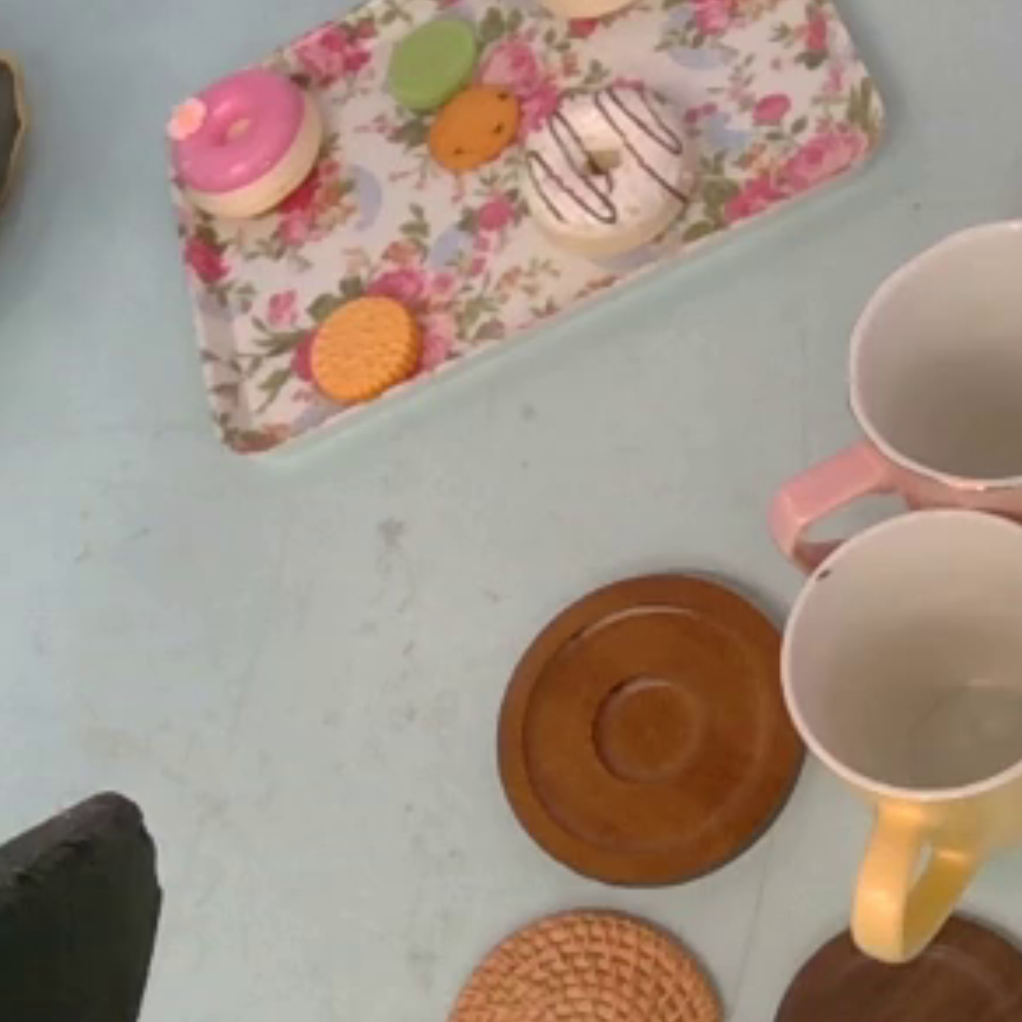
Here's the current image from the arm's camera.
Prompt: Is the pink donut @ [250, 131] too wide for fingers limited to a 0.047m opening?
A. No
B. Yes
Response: B

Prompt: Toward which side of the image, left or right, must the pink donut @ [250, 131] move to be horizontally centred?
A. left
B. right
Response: B

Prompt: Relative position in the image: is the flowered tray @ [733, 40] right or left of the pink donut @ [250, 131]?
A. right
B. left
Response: A

